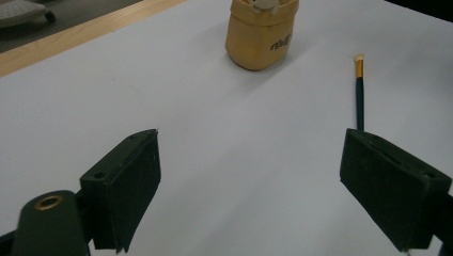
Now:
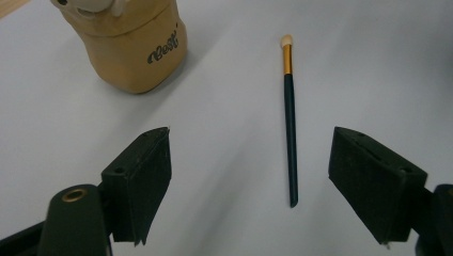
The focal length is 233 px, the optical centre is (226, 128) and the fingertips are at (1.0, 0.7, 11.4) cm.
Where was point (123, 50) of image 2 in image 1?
[261, 36]
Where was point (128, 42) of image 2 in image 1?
[268, 31]
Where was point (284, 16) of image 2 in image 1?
[358, 42]
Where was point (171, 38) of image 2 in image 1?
[287, 38]
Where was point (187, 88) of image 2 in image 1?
[285, 74]
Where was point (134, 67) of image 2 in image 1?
[261, 49]
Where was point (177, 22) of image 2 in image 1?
[292, 29]
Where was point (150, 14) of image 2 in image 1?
[285, 18]
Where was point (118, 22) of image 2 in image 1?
[269, 18]
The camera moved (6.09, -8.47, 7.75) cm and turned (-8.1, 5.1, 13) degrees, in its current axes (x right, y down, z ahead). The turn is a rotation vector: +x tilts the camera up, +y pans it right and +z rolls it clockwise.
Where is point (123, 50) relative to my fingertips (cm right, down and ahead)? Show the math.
Match in image 1: (261, 36)
Lens distortion: small
Without the rotation = (261, 36) rotated by (8.1, -5.1, -13) degrees = (215, -7)
Parallax in x = 215 - 123 = 92 px
Pixels from centre = 215 - 226 = -11 px
Depth = (focal length * move right - pixels from centre * move ahead) / parallax = (233 * 6.09 - (-11) * 7.75) / 92 = (1418.97 - (-85.25)) / 92 = 1504.22 / 92 = 16.4 cm
Right of the camera = (x - centre x) * depth / focal length = (123 - 226) * 16.4 / 233 = -7.2 cm
Down from the camera = (y - centre y) * depth / focal length = (50 - 128) * 16.4 / 233 = -5.5 cm
From the fingertips = (right, down, depth) - fingertips = (-7.2, -5.5, 16.4) - (1.0, 0.7, 11.4) = (-8.2, -6.2, 5.0) cm
Between the fingers? no
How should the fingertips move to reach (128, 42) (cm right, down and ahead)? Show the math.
Match in image 1: (268, 31)
Lens distortion: small
Without the rotation = (268, 31) rotated by (8.1, -5.1, -13) degrees = (221, -14)
Parallax in x = 221 - 128 = 93 px
Pixels from centre = 221 - 226 = -5 px
Depth = (focal length * move right - pixels from centre * move ahead) / parallax = (233 * 6.09 - (-5) * 7.75) / 93 = (1418.97 - (-38.75)) / 93 = 1457.72 / 93 = 15.7 cm
Right of the camera = (x - centre x) * depth / focal length = (128 - 226) * 15.7 / 233 = -6.6 cm
Down from the camera = (y - centre y) * depth / focal length = (42 - 128) * 15.7 / 233 = -5.8 cm
From the fingertips = (right, down, depth) - fingertips = (-6.6, -5.8, 15.7) - (1.0, 0.7, 11.4) = (-7.6, -6.5, 4.3) cm
Between the fingers? no
